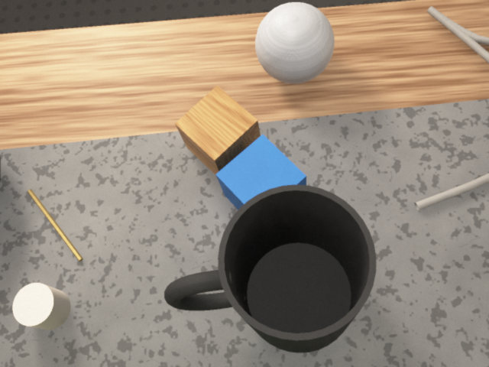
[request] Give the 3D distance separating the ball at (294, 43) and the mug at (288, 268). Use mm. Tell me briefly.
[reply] approx 150 mm
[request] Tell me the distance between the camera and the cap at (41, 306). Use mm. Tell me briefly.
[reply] The camera is 327 mm from the cap at (41, 306).
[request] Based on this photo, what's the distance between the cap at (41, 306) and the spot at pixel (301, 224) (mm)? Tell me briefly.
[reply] Looks like 171 mm.
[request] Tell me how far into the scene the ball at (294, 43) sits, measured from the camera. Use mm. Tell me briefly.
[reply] I'd estimate 348 mm.
